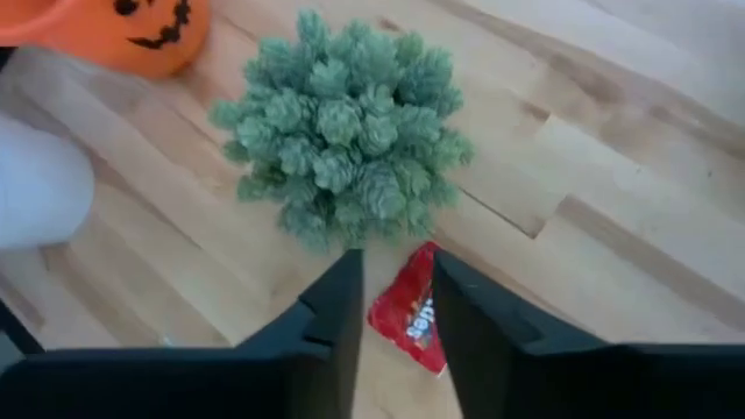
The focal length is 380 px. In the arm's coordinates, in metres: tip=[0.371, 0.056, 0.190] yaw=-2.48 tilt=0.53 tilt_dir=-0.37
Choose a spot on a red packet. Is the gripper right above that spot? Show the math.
Red packet: pixel (413, 310)
Going straight down, the gripper lands at: (457, 253)
Error right in the image ≈ -0.033 m
Error up in the image ≈ -0.044 m
Image right, in the arm's axes = (cos(yaw), sin(yaw)) = (cos(-2.48), sin(-2.48)) = (-0.789, -0.614)
Image up, in the arm's axes = (-sin(yaw), cos(yaw)) = (0.614, -0.789)
Move = error right * image right + error up * image up = -0.033 * (-0.789, -0.614) + (-0.044) * (0.614, -0.789) = (-0.001, 0.055) m
Target = tip + move = (0.371, 0.056) + (-0.001, 0.055) = (0.370, 0.111) m
Length of the move = sqrt((-0.001)^2 + 0.055^2) = 0.055 m
Lined up (within 0.02 m)? 0.055 >= 0.02, so no
